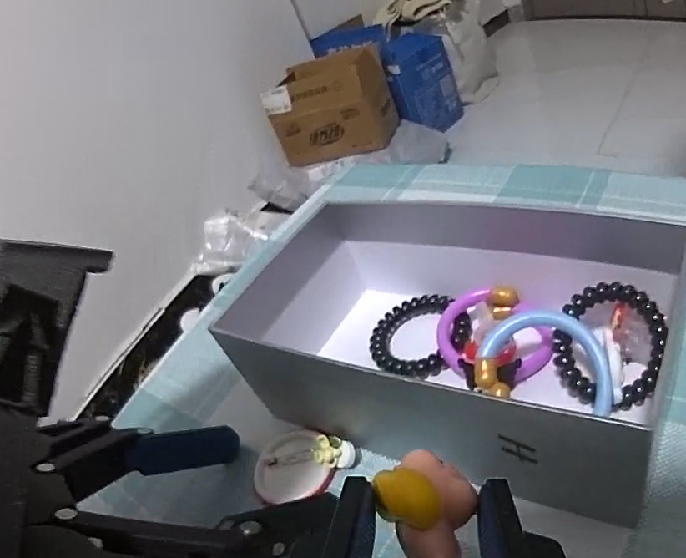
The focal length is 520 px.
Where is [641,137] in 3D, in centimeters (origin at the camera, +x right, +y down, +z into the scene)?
(72.3, -38.4, 110.4)

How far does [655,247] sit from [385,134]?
1.07m

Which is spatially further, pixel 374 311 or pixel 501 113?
pixel 501 113

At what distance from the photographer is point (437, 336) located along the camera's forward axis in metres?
0.23

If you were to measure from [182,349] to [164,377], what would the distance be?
2.4cm

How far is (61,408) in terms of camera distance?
3.178 feet

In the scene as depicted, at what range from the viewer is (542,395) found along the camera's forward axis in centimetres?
19.9

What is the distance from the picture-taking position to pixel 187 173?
45.59 inches

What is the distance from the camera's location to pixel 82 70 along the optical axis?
91.8 centimetres

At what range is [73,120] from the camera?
3.047ft

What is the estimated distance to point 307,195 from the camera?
1.19 metres

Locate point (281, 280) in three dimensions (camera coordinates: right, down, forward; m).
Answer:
(-0.030, 0.000, 0.254)

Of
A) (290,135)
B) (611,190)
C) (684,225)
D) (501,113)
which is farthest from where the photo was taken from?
(501,113)

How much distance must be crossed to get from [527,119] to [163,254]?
1.02m

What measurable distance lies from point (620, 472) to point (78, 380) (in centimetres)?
111.1

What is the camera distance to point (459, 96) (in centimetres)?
150.0

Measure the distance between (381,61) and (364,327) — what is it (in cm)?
114.7

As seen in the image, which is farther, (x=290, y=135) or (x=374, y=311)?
(x=290, y=135)

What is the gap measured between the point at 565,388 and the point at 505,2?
8.494 ft

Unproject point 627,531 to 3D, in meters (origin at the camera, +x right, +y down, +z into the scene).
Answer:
(0.096, 0.085, 0.141)

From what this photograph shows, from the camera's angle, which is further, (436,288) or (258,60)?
(258,60)

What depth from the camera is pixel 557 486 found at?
0.484 feet

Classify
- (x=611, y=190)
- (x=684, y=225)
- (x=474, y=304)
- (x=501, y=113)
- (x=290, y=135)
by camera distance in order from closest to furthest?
(x=684, y=225) → (x=474, y=304) → (x=611, y=190) → (x=290, y=135) → (x=501, y=113)
